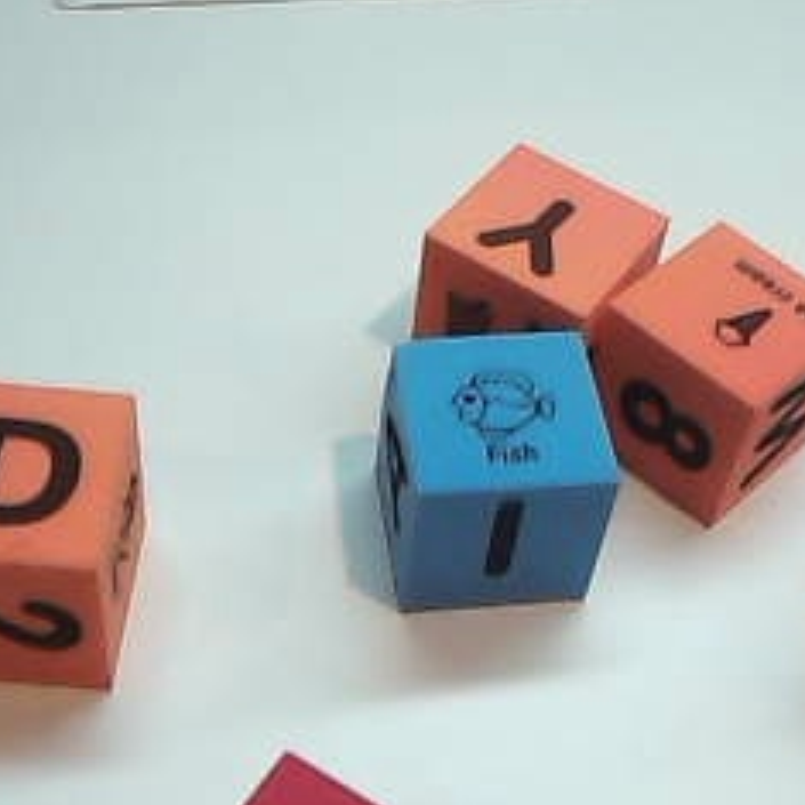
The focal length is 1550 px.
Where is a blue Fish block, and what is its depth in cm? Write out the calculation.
Location: (494, 447)
Edges: (488, 338), (506, 601)
Size in the image = sqrt((506 - 488)**2 + (601 - 338)**2) = 264 px
Actual size ~ 6.8 cm
Distance = focal length * actual size / size in the image = 1550 * 6.8 / 264 = 39.9 cm
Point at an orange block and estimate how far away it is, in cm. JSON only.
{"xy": [8, 529], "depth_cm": 34.1}
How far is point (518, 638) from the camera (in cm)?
40.0
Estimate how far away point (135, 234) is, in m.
0.479
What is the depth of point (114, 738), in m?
0.368
